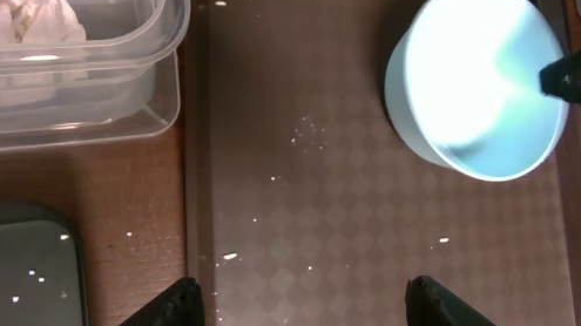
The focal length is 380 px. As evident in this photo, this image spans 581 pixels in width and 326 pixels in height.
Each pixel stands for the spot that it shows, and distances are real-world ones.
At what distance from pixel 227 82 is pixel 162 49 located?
0.364 feet

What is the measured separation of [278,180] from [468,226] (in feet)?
0.470

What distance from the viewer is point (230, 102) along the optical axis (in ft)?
0.727

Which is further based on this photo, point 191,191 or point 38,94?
point 191,191

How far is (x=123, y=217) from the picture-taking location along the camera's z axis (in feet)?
0.654

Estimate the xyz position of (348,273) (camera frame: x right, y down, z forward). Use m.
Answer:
(0.035, 0.068, 0.233)

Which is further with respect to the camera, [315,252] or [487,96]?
[487,96]

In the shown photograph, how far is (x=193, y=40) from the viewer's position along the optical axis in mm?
219

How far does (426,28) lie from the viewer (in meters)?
0.240

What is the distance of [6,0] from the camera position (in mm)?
152

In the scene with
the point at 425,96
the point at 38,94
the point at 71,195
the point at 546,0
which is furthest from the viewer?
the point at 546,0

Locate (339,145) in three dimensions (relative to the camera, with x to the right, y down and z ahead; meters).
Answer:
(0.031, -0.011, 0.241)

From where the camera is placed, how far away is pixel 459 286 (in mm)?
257

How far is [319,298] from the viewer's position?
225mm

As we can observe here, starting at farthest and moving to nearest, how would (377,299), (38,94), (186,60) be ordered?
(377,299), (186,60), (38,94)

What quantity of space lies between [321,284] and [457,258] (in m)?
0.102

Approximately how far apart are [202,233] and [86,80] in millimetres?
110

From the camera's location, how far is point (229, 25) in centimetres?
22.7

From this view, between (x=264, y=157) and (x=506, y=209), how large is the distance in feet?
0.616

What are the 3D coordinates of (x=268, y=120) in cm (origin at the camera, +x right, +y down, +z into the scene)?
(-1.3, -2.6, 22.8)

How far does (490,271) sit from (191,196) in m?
0.213

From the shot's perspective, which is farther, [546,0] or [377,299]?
[546,0]

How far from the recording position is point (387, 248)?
243 millimetres
